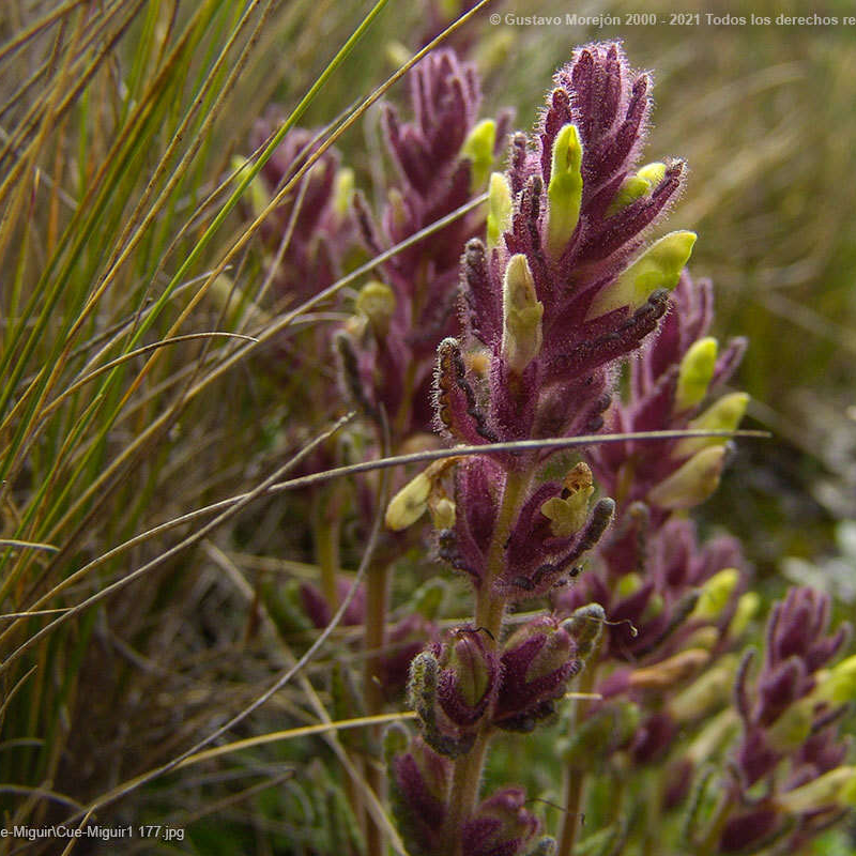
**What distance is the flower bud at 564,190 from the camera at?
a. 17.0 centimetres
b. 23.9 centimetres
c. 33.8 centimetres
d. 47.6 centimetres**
a

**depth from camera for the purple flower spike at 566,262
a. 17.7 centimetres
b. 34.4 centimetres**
a

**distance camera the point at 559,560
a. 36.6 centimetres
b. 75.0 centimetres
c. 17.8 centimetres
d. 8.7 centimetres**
c

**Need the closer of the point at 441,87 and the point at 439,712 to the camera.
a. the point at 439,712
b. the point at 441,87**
a

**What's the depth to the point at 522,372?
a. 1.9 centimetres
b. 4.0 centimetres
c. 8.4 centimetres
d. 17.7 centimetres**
d

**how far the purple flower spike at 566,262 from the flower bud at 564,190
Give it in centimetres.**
1.1 centimetres

